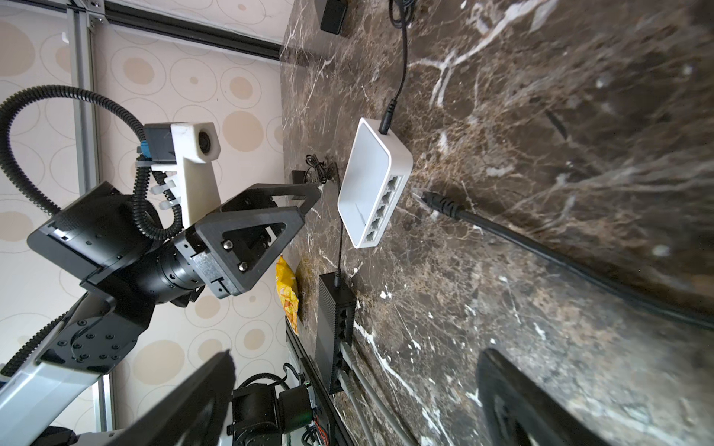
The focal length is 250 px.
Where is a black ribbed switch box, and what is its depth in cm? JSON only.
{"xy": [335, 299], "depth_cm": 30.3}
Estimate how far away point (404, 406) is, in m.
0.23
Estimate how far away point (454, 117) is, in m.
0.16
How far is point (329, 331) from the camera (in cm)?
32.3
